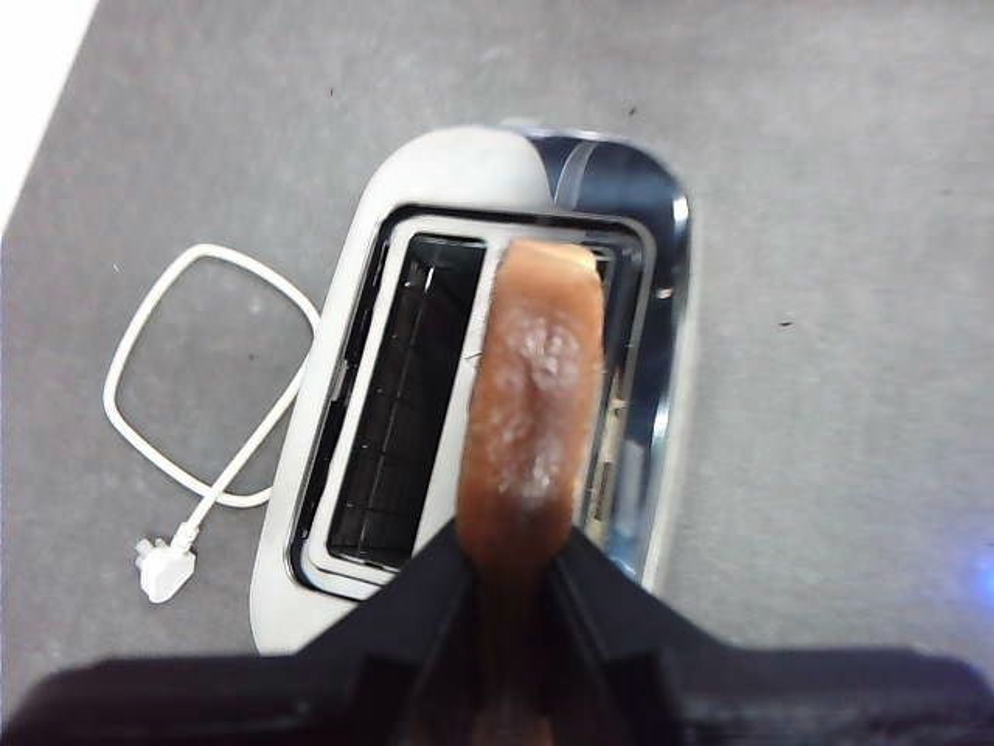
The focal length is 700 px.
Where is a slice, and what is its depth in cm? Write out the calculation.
Position in the image: (527, 412)
Edges: (457, 486), (577, 502)
Apparent size = √((577 - 457)² + (502 - 486)²) = 121 px
Actual size ≈ 1.7 cm
Depth = focal length × actual size / apparent size = 700 × 1.7 / 121 = 9.8 cm
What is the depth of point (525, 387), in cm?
9.4
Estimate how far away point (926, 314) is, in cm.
41.8
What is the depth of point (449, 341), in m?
0.37
